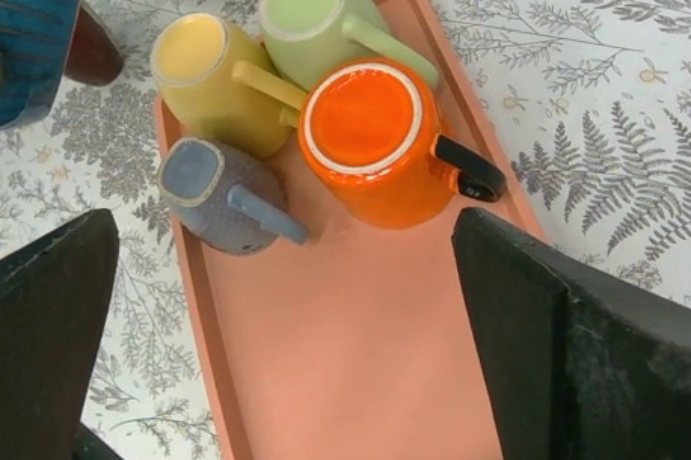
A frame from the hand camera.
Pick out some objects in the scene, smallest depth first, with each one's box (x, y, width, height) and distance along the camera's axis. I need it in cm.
orange mug: [285, 57, 220, 172]; 37.2 cm
gray mug: [157, 137, 151, 118]; 39.6 cm
yellow mug: [151, 14, 146, 144]; 41.0 cm
brown bottle: [65, 2, 59, 84]; 55.6 cm

